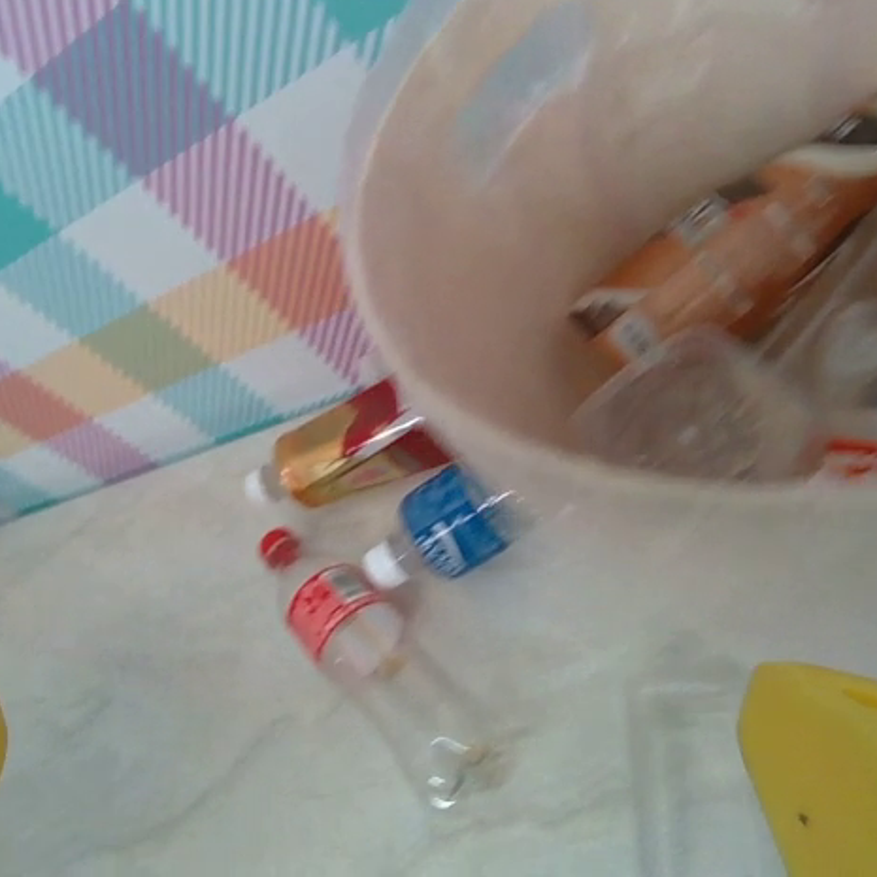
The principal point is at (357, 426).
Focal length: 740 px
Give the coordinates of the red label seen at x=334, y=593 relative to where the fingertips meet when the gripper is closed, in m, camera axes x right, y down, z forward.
(-0.016, 0.072, 0.385)
